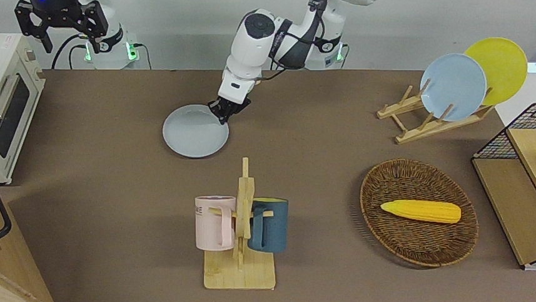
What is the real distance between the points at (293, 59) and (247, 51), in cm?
12.7
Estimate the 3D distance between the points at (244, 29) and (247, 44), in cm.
3.3
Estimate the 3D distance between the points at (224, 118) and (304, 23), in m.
0.343
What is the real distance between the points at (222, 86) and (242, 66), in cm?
7.0
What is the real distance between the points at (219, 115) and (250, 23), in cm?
30.3
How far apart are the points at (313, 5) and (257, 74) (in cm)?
20.2
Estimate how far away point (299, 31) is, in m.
0.906
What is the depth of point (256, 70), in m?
0.917
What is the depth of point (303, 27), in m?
0.905
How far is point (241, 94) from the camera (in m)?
0.921
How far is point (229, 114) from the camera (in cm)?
108.9
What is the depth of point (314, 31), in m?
0.906
